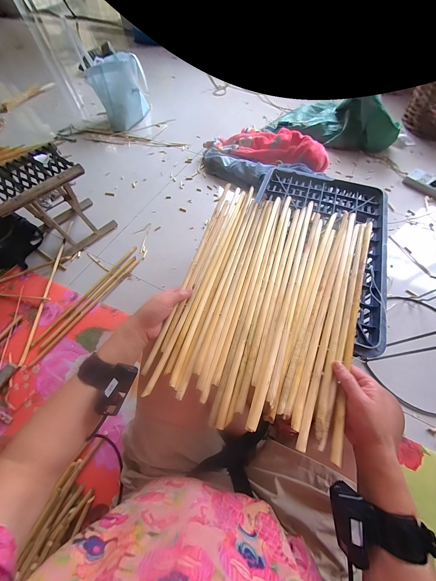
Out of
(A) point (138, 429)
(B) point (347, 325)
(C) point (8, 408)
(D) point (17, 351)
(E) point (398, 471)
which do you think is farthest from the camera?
(D) point (17, 351)

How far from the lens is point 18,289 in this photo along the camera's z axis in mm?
702

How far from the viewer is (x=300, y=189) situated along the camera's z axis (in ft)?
1.845

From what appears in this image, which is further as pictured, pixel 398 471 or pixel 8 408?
pixel 8 408

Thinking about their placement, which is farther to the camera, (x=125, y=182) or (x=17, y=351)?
(x=125, y=182)

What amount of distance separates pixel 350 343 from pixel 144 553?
1.208 ft

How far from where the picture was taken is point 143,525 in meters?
0.222

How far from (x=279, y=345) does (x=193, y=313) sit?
0.164 m

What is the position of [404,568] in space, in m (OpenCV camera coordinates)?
(0.206, 0.307, 0.215)

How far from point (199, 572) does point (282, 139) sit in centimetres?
129.3

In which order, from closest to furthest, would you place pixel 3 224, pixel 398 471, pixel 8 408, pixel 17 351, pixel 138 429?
pixel 398 471
pixel 138 429
pixel 8 408
pixel 17 351
pixel 3 224

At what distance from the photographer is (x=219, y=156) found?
0.961 metres

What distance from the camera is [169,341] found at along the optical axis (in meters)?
0.354

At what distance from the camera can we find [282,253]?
16.72 inches

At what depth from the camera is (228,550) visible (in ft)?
0.707

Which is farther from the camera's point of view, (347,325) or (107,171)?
(107,171)

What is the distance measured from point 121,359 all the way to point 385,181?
134.4cm

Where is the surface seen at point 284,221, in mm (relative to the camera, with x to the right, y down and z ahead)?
(162, -168, 473)

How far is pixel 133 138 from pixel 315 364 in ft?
4.987

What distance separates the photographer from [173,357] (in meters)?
0.341

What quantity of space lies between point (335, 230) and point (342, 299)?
0.597ft

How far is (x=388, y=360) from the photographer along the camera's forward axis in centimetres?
70.5

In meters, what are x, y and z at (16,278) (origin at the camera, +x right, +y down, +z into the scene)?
(-0.758, -0.044, 0.734)
